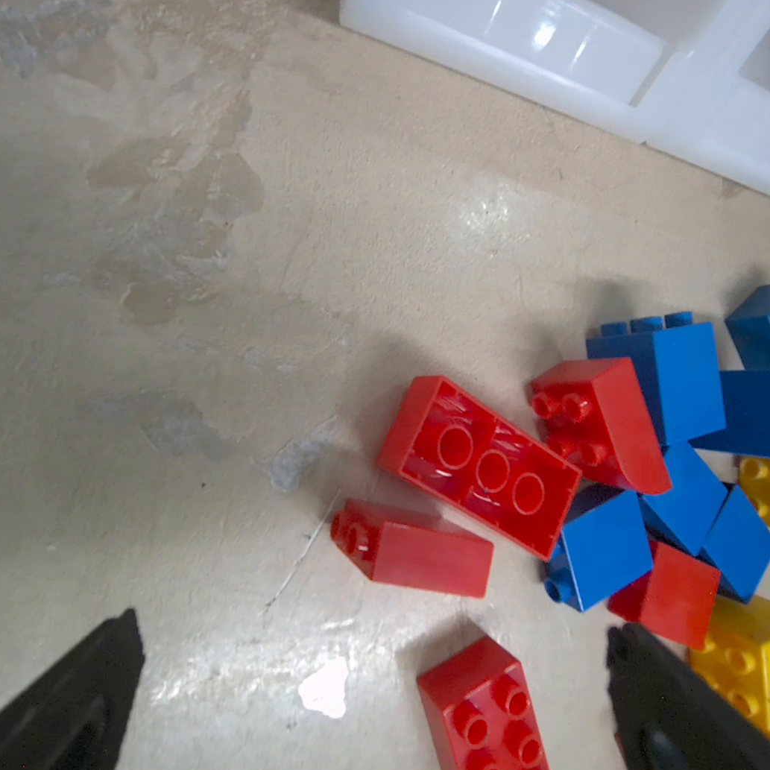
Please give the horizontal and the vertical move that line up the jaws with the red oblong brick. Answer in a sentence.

Along its own axes, the gripper should go toward the red oblong brick by 3.8 cm to the right and 8.6 cm down.

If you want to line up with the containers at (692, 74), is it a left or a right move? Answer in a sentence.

Aligning the TCP with the containers requires a shift to the right.

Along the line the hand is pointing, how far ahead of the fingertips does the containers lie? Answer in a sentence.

Ignoring sideways offset, the containers are ahead of the fingertips along the gripper's pointing direction by 12.9 cm.

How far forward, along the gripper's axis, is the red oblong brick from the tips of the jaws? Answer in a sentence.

For the fingertips to be even with the red oblong brick, the arm must advance 3.5 cm.

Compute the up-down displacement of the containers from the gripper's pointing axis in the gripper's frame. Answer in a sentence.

The vertical component of the containers's offset from the gripper axis, in the wrist image, is 9.5 cm up.

